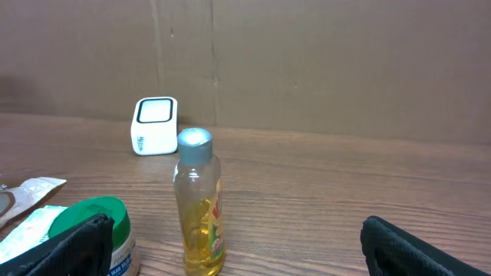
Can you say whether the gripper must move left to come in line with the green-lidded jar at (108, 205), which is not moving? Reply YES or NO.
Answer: YES
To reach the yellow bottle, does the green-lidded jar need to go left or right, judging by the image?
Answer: right
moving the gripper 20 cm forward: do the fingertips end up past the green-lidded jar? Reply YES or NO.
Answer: YES
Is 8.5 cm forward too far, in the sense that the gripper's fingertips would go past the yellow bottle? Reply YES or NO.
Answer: NO
